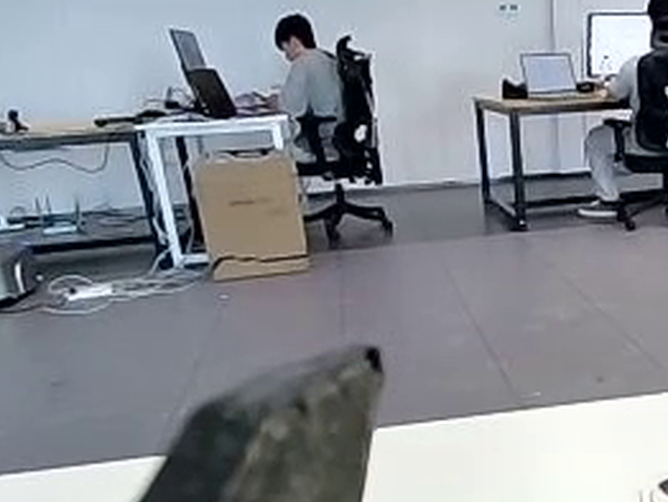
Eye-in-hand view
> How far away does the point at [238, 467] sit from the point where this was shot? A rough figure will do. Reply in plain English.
The depth is 7 centimeters.
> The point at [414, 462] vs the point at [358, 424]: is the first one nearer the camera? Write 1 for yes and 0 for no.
0
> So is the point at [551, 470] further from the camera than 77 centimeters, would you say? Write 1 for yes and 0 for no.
0
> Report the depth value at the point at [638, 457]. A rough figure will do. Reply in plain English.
Somewhere near 42 centimeters.
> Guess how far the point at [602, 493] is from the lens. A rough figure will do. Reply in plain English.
39 centimeters or so.
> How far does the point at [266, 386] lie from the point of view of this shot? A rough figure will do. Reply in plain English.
8 centimeters, roughly.
